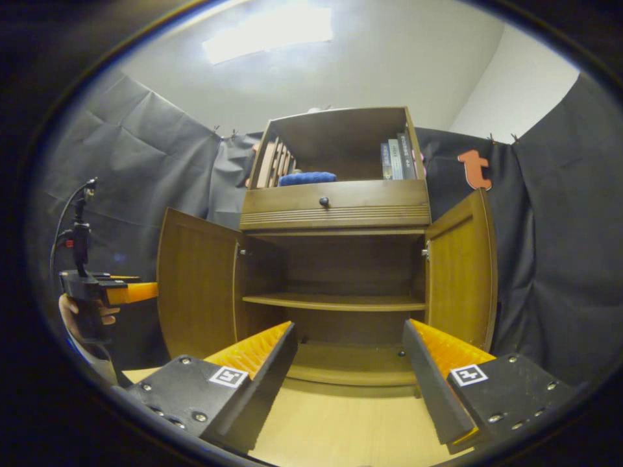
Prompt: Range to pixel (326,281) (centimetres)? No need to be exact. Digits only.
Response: 88

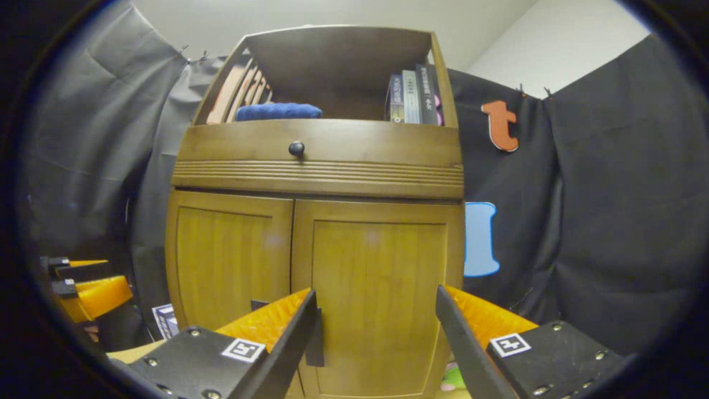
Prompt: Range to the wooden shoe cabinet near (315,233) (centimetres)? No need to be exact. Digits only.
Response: 35

